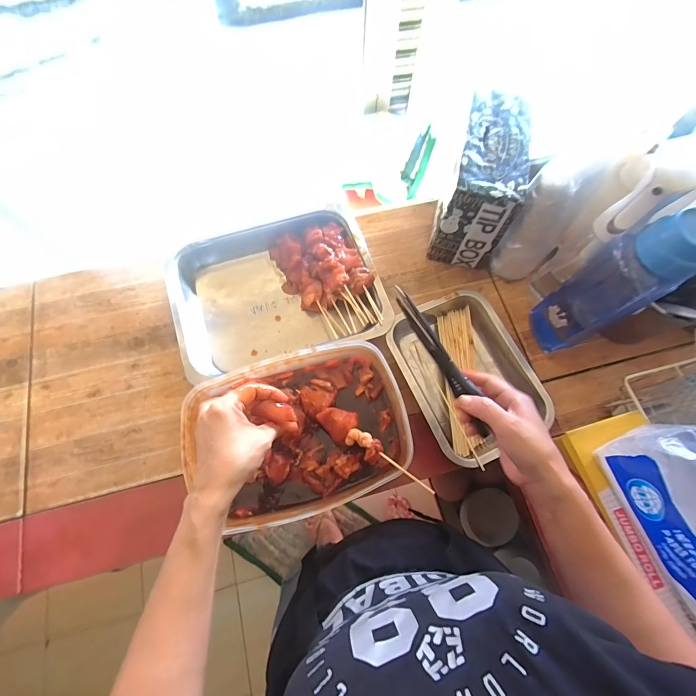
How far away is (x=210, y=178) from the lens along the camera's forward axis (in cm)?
128.8

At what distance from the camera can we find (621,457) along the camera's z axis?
1.354 ft

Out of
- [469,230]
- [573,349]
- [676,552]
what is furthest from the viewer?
[573,349]

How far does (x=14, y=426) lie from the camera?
1.800 ft

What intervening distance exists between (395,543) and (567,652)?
0.23m

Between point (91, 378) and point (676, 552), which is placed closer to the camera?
point (676, 552)

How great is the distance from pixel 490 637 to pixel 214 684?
1.31 m

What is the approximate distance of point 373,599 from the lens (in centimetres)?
30.0

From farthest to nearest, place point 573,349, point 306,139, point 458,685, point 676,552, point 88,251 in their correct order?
point 306,139 → point 88,251 → point 573,349 → point 676,552 → point 458,685

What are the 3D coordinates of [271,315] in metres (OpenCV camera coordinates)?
(-0.134, -0.057, 0.623)

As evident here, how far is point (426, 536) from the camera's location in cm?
43.0

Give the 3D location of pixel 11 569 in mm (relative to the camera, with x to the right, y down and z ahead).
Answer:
(-455, 300, 485)

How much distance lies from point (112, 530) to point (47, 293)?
416mm

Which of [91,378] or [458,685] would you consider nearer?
[458,685]

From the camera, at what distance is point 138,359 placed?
0.59 m

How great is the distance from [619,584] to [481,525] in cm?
80.1

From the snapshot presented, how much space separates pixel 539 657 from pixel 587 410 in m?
0.47

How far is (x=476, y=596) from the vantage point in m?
0.23

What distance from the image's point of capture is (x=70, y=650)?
3.654 ft

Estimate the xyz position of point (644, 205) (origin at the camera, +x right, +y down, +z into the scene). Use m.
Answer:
(0.336, -0.161, 0.406)

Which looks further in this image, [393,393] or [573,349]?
[573,349]

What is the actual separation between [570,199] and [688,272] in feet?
0.57

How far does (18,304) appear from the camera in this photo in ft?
2.01
